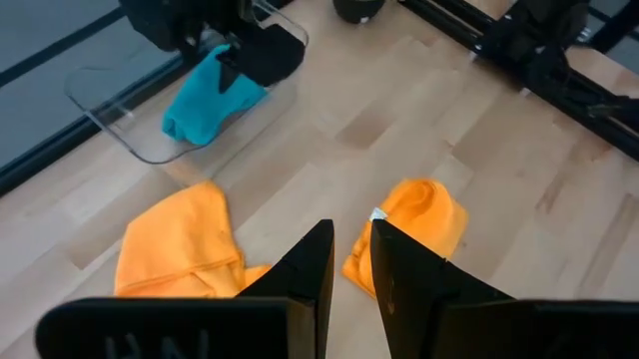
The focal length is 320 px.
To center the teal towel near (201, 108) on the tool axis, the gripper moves seventeen centimetres left and one centimetre up.
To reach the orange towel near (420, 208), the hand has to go right.
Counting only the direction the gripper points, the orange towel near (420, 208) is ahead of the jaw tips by twenty-seven centimetres.
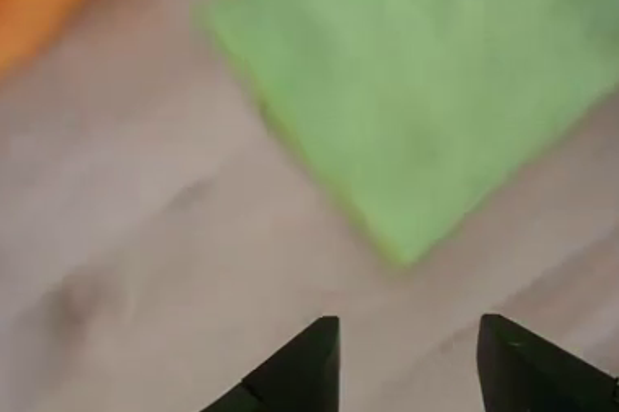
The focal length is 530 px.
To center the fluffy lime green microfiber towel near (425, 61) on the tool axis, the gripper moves two centimetres right and six centimetres up.
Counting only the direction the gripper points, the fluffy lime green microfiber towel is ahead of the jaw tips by eighteen centimetres.
